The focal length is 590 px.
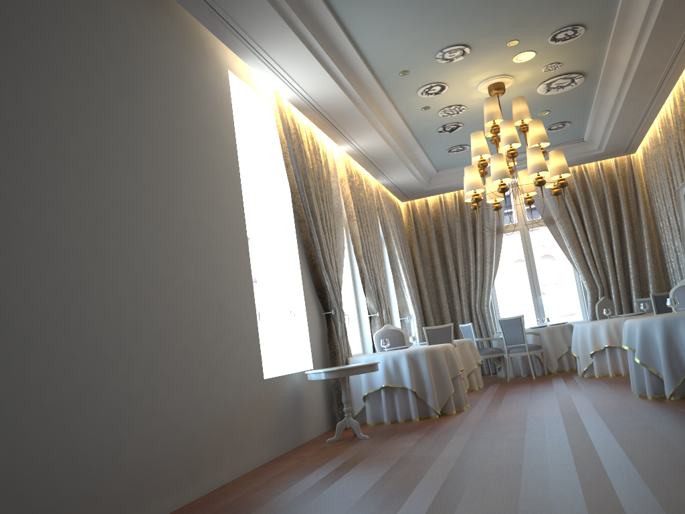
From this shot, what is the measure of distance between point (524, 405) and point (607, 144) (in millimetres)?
6428

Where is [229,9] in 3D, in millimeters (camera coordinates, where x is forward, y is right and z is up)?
(5297, -1006, 2213)

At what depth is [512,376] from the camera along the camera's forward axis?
36.2 feet

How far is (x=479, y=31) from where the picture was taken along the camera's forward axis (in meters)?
6.85

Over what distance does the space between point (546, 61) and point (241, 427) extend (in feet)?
19.9

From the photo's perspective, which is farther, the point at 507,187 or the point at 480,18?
the point at 507,187

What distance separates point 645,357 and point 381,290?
15.5 feet

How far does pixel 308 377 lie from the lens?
6.51 meters

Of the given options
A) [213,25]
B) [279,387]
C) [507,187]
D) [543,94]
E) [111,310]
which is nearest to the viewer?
[111,310]

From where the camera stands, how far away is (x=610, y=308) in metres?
10.7

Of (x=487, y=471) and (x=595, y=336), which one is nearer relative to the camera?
(x=487, y=471)

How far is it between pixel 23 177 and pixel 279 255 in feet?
13.7

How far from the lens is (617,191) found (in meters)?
12.4

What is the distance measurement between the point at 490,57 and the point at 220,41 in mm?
3419

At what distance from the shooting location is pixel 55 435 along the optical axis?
330 centimetres

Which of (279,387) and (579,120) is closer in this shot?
(279,387)

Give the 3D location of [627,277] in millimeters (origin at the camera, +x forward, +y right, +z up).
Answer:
(12175, 5855, -419)

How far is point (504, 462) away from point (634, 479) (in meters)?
1.03

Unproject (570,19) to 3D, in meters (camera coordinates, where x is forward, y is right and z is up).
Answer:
(6.85, 2.63, 2.75)

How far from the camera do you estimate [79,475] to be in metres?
3.41

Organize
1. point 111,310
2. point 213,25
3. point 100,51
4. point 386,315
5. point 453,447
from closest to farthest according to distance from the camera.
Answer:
point 111,310 → point 100,51 → point 453,447 → point 213,25 → point 386,315

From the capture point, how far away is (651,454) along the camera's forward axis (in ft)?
12.7

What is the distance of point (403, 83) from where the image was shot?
7.96 metres
